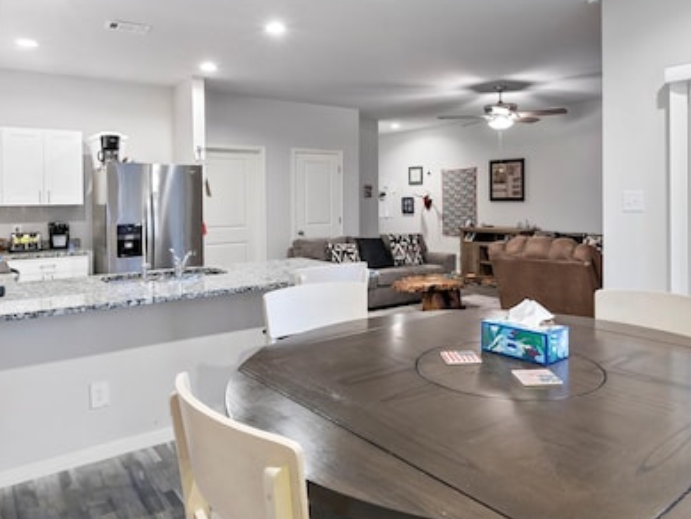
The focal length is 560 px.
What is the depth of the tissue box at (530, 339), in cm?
159.9
